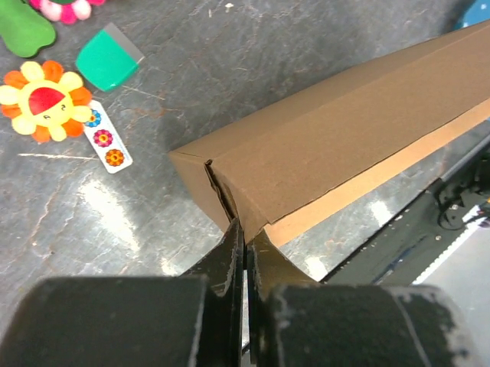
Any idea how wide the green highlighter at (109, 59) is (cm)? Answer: 5 cm
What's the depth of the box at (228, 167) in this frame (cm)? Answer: 14 cm
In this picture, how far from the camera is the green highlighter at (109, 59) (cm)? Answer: 27 cm
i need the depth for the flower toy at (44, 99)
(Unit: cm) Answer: 26 cm
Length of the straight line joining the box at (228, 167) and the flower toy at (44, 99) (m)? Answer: 0.22 m
